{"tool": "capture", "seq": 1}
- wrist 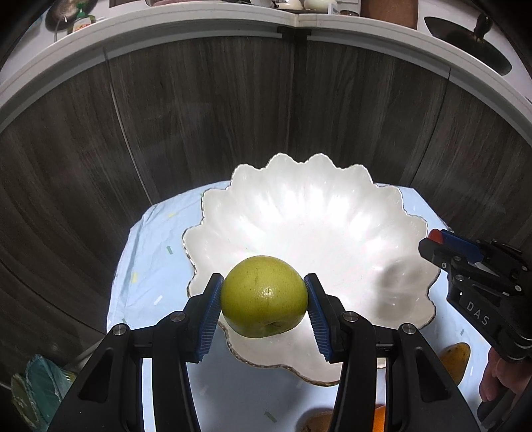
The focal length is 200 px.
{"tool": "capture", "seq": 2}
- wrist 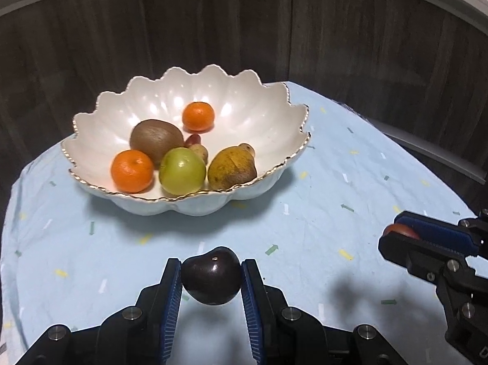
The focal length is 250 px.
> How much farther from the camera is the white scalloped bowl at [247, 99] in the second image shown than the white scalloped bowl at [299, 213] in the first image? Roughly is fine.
6 cm.
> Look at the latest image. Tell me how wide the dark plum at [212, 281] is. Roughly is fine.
3 cm.
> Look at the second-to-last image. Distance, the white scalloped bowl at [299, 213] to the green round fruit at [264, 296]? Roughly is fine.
21 cm.
